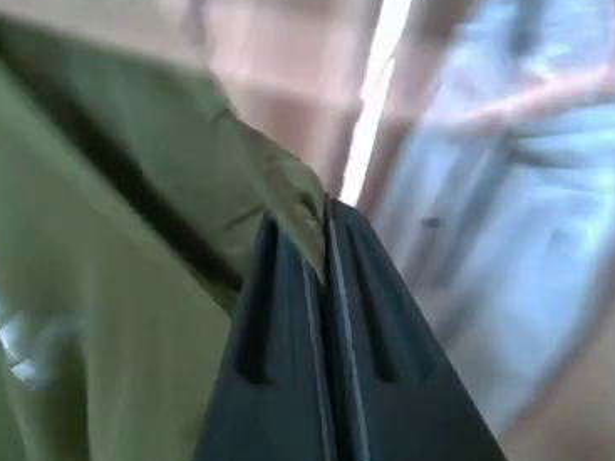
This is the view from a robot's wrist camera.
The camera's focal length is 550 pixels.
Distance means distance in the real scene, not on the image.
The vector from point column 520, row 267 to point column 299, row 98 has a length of 540 millimetres.
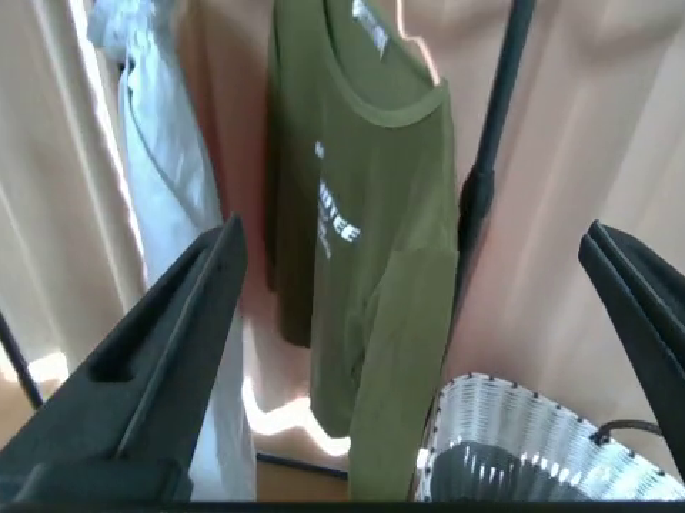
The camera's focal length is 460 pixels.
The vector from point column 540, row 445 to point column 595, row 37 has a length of 622 millimetres.
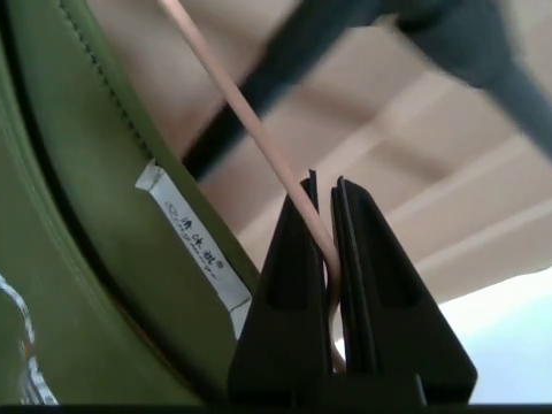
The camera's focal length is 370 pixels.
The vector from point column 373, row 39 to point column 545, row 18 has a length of 178 millimetres.
